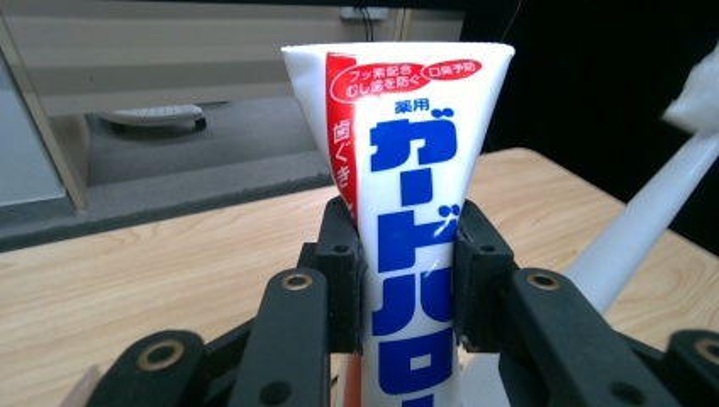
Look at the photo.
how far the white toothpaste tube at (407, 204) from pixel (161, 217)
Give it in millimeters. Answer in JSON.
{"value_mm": 1240}
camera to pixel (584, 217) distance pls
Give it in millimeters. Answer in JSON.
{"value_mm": 402}
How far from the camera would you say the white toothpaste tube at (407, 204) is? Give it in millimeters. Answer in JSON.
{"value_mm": 84}
